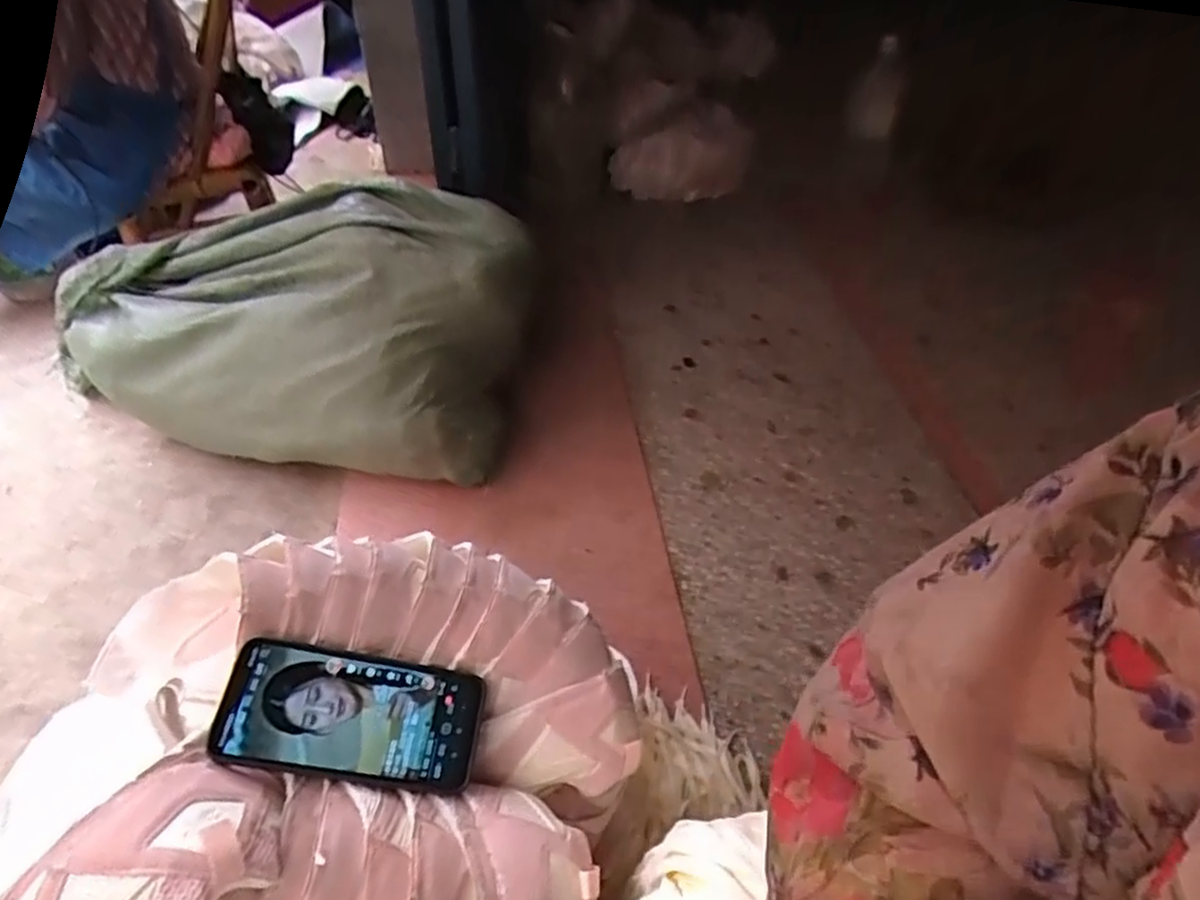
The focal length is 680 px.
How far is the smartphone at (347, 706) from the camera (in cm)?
45.6
